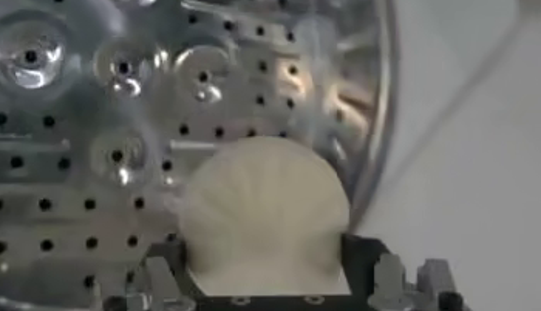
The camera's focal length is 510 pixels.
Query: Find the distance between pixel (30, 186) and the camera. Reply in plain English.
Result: The estimated depth of pixel (30, 186) from the camera is 27.1 centimeters.
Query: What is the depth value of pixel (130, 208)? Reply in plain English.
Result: From where the picture was taken, pixel (130, 208) is about 30.3 centimeters away.
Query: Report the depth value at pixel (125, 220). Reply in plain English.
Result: The depth of pixel (125, 220) is 30.2 centimeters.
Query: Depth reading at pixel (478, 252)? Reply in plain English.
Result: In camera coordinates, pixel (478, 252) has a depth of 48.7 centimeters.
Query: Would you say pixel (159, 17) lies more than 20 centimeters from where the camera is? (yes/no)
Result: yes
